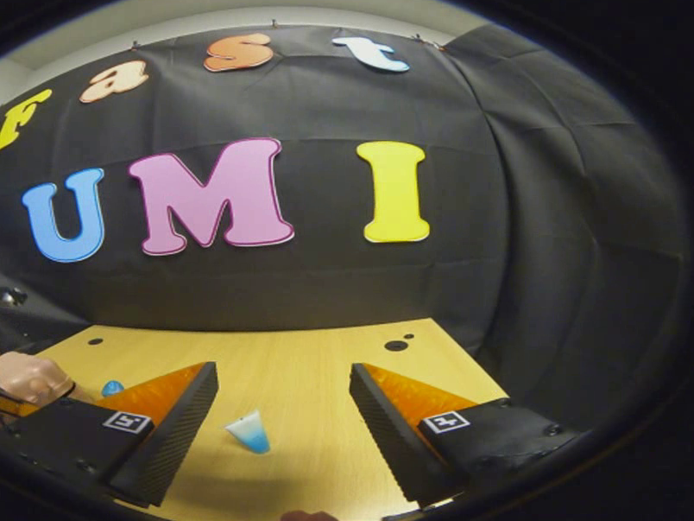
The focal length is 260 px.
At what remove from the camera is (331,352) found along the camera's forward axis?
1.863 ft

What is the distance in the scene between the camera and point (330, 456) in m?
0.257

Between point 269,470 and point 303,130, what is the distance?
2.332 ft

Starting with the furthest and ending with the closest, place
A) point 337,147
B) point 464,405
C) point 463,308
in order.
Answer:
point 463,308 → point 337,147 → point 464,405

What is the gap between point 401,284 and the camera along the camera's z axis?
0.669 m

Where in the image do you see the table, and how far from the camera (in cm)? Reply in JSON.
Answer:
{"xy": [294, 363], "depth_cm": 52.2}

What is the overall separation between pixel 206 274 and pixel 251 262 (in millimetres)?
121

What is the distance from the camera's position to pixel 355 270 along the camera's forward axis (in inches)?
24.94

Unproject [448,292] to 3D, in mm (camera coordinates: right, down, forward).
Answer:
(300, 95, 702)

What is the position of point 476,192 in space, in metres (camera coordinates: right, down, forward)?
(0.380, -0.217, 0.629)

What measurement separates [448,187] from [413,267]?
0.846 ft

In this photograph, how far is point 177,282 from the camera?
1.833ft

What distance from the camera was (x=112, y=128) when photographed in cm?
37.9

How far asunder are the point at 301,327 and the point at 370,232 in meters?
0.329

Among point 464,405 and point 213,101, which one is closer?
point 464,405

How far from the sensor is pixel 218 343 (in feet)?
1.932

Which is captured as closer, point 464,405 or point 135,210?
point 464,405

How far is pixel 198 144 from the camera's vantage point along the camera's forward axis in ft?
1.529
